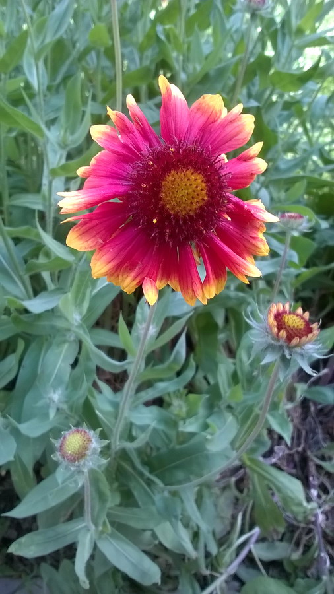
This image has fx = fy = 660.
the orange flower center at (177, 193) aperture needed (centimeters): 3.4
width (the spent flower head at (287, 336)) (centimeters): 3.2
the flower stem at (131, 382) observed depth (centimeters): 26.5
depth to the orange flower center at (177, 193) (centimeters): 22.6
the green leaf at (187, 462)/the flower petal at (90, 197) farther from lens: green leaf
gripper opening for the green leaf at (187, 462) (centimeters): 1.8
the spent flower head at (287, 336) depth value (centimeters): 24.8
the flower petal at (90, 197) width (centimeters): 0.9
